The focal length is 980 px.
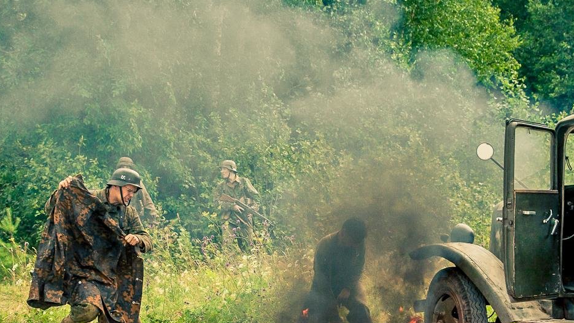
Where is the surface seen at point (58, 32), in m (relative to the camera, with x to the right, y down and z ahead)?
(-4.00, -2.25, 17.02)

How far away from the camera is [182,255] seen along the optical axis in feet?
37.6

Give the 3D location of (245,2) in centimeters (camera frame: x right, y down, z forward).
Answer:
(-81, -311, 1926)

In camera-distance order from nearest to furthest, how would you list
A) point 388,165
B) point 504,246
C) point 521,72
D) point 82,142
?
1. point 504,246
2. point 388,165
3. point 82,142
4. point 521,72

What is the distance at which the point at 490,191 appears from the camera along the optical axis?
13.6 m

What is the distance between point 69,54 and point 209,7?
120 inches

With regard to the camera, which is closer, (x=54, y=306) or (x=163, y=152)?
(x=54, y=306)

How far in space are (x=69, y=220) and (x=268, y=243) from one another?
10.1 feet

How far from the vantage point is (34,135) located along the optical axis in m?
17.0

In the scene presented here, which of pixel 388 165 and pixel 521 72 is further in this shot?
pixel 521 72

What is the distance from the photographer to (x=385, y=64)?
2041 centimetres

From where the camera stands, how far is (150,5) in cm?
1747

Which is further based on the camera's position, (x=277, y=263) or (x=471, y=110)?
(x=471, y=110)

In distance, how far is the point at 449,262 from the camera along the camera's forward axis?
31.4ft

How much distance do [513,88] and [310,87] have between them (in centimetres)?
912

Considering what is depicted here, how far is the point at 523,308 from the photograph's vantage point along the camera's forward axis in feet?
25.5

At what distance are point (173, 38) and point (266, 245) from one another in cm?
805

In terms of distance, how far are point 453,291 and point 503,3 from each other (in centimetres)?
2828

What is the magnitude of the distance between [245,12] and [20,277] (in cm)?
1020

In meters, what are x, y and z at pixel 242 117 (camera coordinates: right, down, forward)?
(-0.83, -0.82, 18.45)

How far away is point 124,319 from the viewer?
8.12 meters

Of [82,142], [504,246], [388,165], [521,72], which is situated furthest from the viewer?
[521,72]

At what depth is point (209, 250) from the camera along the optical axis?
12.1 m
